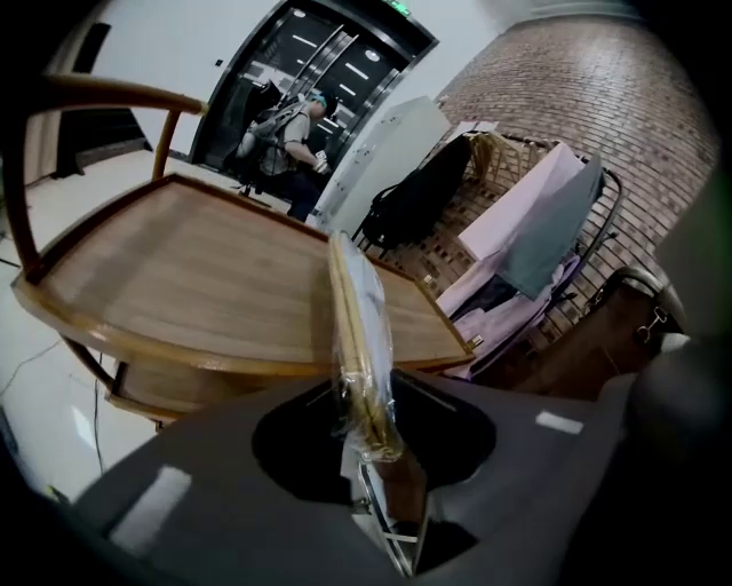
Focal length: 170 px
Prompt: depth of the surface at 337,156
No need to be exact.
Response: Somewhere near 207 cm.

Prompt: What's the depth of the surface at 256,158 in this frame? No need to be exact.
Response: 101 cm.

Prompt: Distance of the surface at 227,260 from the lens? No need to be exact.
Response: Its depth is about 16 cm.

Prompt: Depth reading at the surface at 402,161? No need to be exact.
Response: Around 142 cm.

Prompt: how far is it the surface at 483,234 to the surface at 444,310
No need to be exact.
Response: Straight line: 30 cm.

